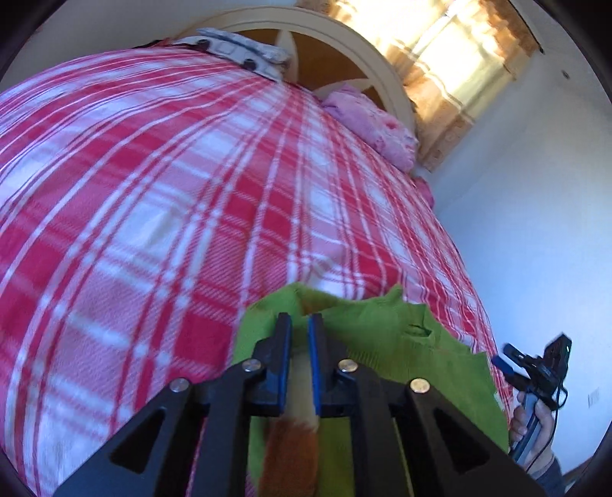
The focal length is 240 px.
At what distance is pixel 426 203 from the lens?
98.0cm

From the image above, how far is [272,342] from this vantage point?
0.09m

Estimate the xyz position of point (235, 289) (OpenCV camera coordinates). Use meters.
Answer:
(-0.045, 0.020, 0.159)

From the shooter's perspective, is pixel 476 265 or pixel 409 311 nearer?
pixel 409 311

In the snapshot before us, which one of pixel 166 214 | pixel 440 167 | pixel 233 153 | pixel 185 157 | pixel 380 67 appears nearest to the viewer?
pixel 166 214

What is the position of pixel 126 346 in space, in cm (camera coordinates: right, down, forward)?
(-9.3, 4.6, 9.5)

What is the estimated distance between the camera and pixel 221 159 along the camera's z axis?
23.8 cm

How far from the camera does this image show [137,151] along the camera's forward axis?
0.559 feet

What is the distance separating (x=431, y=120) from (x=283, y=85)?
1.11 meters

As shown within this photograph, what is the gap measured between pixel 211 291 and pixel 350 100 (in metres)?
1.25

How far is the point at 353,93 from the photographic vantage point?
42.91 inches

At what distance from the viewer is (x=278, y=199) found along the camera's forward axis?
25.6 cm

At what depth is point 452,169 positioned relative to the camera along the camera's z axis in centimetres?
154.3

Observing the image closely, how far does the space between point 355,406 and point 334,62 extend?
1598 mm

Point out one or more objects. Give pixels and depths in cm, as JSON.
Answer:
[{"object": "small green garment", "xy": [386, 344], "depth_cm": 20.0}, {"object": "red plaid bed", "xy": [161, 199], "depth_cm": 16.1}]

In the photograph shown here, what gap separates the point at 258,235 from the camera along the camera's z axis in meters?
0.20

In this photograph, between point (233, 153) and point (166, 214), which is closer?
point (166, 214)

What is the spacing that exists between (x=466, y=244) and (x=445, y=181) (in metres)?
0.57
